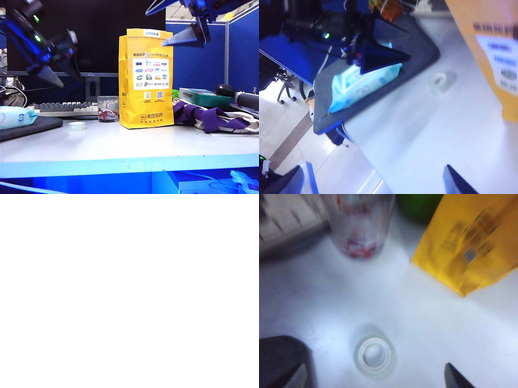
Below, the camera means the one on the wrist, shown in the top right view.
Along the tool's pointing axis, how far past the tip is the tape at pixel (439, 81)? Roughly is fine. ~0.31 meters
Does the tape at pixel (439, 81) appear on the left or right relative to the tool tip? Right
